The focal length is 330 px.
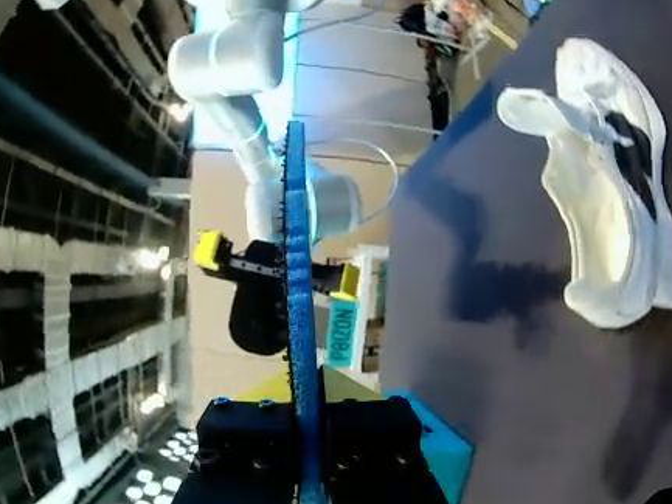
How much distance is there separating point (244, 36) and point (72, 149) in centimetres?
475.2

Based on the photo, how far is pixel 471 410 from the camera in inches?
19.51

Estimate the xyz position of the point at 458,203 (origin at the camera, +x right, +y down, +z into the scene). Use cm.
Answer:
(25.7, -9.8, 64.7)

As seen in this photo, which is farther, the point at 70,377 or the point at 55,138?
the point at 70,377

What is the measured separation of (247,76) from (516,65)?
16.86 inches

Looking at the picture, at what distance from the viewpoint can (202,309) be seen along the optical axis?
2406mm

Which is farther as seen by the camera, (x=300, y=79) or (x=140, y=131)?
(x=140, y=131)

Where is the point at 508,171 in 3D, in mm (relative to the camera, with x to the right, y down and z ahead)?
(279, -126, 465)

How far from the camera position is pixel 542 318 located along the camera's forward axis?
36.6 cm

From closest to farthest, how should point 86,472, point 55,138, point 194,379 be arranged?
1. point 194,379
2. point 55,138
3. point 86,472

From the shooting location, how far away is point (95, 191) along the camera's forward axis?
13.111 ft

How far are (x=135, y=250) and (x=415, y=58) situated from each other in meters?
5.48

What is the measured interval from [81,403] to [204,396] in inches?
144.35

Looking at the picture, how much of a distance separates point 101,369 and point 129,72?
5114 millimetres

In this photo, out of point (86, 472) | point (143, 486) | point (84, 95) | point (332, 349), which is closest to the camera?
point (332, 349)

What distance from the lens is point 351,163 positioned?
2279 millimetres

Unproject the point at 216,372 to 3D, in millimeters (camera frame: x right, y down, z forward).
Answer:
(-973, 1015, 2466)

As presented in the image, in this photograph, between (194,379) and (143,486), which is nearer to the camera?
(194,379)

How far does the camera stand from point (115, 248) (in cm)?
471.9

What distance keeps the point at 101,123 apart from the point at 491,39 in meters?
5.10

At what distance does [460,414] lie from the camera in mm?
525

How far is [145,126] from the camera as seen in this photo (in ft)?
15.73

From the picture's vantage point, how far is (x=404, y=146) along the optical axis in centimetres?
237.0
